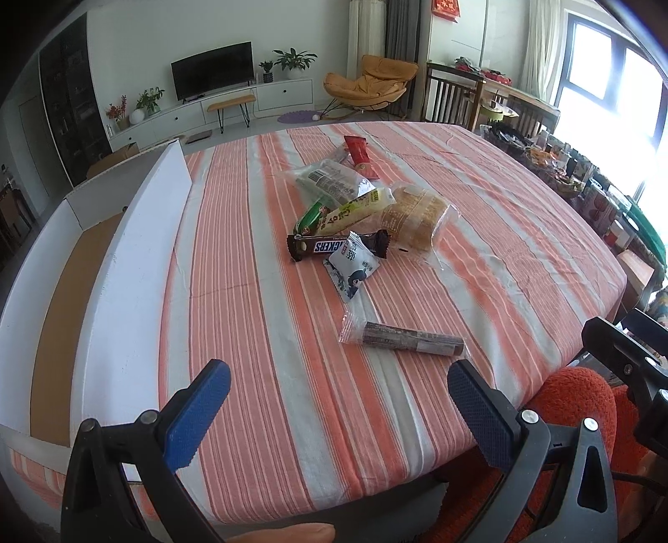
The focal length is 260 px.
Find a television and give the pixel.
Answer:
[213,69]

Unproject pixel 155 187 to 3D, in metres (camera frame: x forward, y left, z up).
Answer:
(0.252, 0.234, 0.128)

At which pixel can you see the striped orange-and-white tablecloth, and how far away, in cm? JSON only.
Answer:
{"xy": [522, 259], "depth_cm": 29.6}

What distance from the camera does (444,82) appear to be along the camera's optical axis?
5.193 ft

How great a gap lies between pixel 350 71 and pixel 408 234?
288.2 cm

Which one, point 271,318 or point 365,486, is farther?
point 271,318

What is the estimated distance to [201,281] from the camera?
0.884 ft

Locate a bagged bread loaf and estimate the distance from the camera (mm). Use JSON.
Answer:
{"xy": [415, 216], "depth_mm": 261}

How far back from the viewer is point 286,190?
379 millimetres

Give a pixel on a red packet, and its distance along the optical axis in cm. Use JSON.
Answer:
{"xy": [360, 156], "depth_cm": 40.3}

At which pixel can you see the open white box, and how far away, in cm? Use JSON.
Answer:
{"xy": [137, 259], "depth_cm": 20.2}

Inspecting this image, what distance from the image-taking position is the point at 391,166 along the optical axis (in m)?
0.435

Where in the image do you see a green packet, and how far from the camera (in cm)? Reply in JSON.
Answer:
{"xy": [312, 214], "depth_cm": 30.5}

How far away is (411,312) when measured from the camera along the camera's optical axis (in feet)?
0.810

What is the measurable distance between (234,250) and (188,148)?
2406 mm

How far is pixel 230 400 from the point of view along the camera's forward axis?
7.54 inches

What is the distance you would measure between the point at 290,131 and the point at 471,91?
72.27 inches

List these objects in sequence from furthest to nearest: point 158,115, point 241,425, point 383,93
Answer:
point 158,115
point 383,93
point 241,425

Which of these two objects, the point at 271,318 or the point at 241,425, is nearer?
the point at 241,425

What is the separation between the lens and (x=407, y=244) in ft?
0.871

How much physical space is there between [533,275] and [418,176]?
0.859 feet

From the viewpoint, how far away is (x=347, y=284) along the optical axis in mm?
255

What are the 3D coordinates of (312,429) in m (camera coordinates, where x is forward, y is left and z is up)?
(0.180, 0.019, -0.112)
